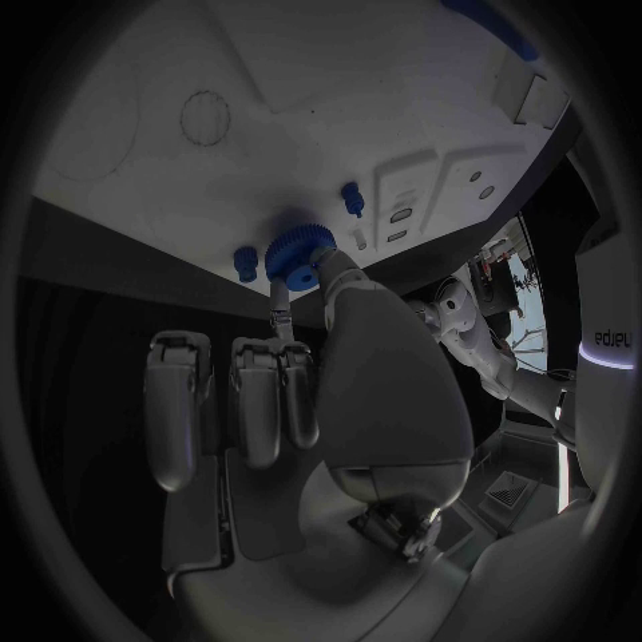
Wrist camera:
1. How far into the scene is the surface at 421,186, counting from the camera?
125 mm
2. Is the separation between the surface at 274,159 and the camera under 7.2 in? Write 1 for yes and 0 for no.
1
